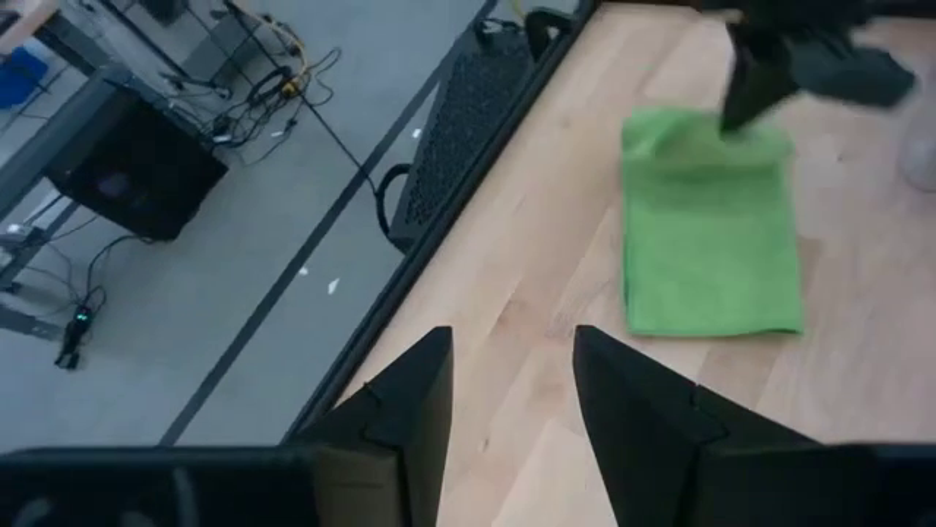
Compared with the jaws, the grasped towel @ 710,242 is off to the right.
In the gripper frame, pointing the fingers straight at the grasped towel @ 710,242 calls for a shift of 21.5cm right and 7.5cm down.
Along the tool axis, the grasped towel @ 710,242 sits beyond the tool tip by 33.3cm.
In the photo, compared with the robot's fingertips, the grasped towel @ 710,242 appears higher.
